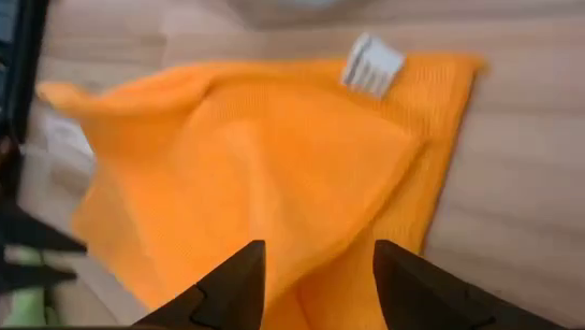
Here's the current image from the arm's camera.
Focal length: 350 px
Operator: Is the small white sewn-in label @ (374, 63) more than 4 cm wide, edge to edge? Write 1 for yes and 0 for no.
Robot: 0
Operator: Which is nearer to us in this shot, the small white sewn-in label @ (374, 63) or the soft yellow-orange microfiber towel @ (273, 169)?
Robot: small white sewn-in label
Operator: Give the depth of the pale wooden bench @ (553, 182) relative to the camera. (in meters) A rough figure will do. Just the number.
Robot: 0.12
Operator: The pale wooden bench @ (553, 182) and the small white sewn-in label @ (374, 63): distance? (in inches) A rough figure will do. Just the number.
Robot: 3
